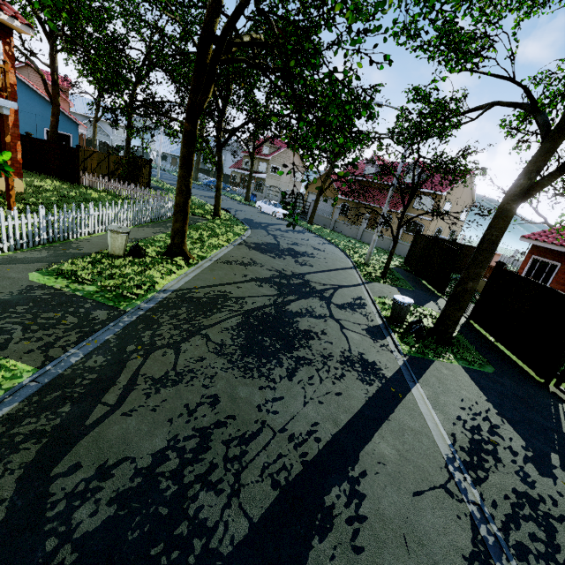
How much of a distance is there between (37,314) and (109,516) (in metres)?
4.51

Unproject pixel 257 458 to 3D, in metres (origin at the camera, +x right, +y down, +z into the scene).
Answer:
(-0.36, 2.49, 4.00)

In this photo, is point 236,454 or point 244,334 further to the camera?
point 244,334

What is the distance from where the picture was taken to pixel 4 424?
12.0ft

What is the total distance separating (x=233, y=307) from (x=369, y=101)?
19.6 feet

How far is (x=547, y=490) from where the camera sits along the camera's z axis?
4.61 m

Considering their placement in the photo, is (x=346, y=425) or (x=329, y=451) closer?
(x=329, y=451)

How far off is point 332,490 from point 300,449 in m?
0.67

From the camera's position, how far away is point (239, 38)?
9211 mm

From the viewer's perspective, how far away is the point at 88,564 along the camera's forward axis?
263 cm

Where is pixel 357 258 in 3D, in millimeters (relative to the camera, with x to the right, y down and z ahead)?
(4992, -1625, 18906)

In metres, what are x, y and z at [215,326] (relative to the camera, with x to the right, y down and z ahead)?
(-1.66, 1.09, 7.02)

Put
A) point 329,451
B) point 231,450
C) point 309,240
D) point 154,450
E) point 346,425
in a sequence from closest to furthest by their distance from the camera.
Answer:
point 154,450
point 231,450
point 329,451
point 346,425
point 309,240

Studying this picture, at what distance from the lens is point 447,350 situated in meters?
8.70

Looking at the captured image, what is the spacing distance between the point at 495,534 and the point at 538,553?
50cm

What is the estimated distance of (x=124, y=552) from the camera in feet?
9.08

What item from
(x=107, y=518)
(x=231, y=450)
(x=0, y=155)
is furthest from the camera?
(x=0, y=155)

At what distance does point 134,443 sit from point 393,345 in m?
7.00

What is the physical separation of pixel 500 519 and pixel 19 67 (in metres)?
55.4

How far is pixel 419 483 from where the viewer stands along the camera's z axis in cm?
426

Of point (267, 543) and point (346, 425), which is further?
point (346, 425)

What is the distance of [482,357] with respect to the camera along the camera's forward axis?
873cm

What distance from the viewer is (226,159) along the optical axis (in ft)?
208
